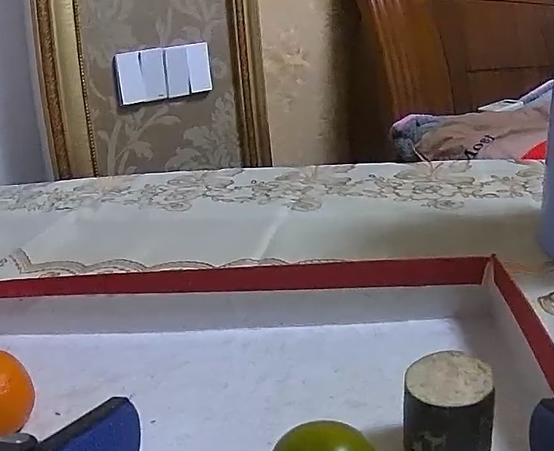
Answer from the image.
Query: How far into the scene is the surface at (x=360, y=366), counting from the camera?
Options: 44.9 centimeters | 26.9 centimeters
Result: 26.9 centimeters
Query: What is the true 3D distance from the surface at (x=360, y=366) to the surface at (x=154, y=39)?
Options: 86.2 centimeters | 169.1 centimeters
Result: 86.2 centimeters
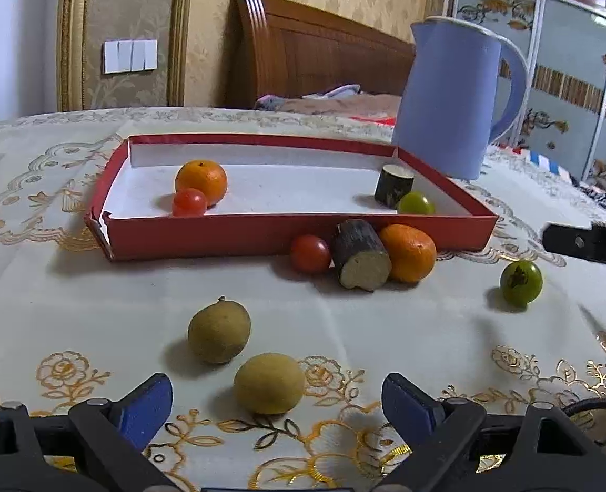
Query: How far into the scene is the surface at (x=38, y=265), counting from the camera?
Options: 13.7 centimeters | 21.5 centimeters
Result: 21.5 centimeters
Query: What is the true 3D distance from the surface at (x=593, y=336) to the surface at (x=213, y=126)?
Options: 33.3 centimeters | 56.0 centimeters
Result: 56.0 centimeters
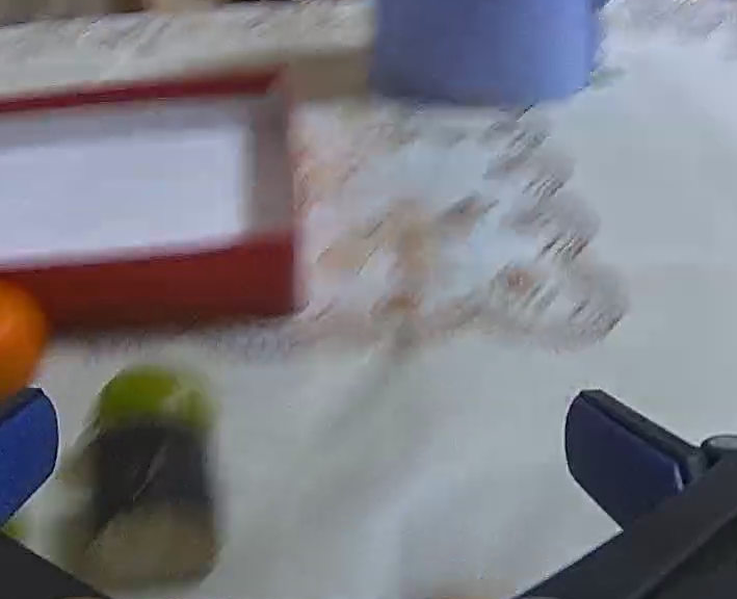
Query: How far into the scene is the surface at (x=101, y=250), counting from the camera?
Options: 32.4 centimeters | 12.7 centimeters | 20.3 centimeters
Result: 32.4 centimeters
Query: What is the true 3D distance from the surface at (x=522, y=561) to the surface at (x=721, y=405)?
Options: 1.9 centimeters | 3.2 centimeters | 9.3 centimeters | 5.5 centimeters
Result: 9.3 centimeters
